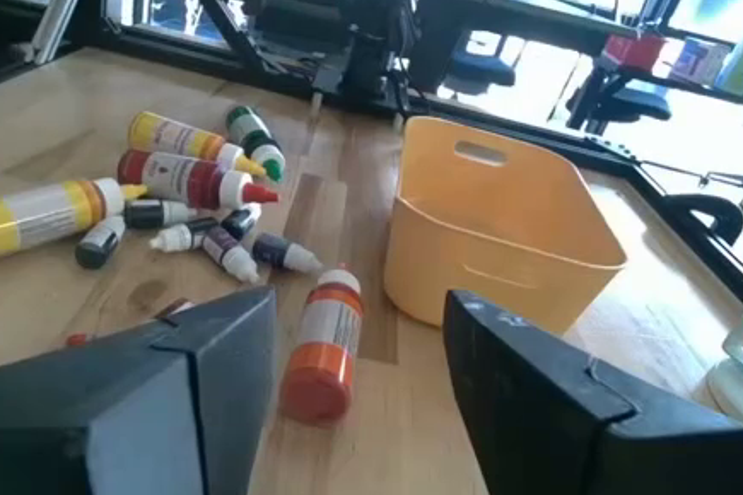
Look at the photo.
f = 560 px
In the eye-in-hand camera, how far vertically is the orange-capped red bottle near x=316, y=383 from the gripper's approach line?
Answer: It's 10.7 centimeters down.
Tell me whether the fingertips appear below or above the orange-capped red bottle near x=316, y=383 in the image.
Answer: The fingertips appear above the orange-capped red bottle near x=316, y=383 in the image.
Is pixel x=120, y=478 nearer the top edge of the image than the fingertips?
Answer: No.
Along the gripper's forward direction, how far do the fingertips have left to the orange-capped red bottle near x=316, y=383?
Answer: I'd say 11.8 centimeters.
